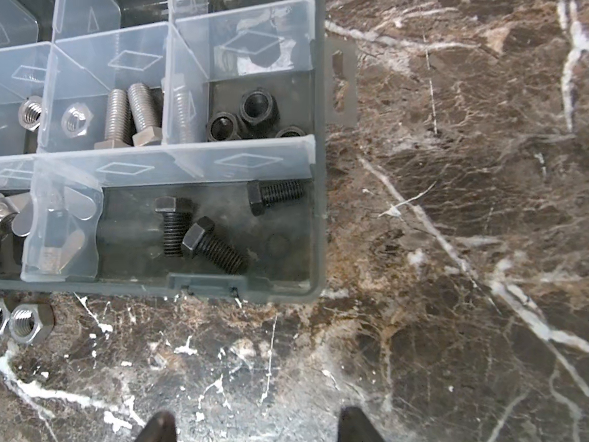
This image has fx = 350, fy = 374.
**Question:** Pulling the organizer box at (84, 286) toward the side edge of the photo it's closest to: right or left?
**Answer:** left

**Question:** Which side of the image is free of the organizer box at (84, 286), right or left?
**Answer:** right

